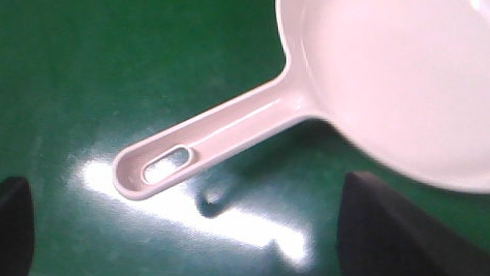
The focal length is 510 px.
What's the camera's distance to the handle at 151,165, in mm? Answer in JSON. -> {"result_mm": 296}
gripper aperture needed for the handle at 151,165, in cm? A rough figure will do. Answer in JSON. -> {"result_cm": 3}
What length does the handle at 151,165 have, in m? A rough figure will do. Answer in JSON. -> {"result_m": 0.12}
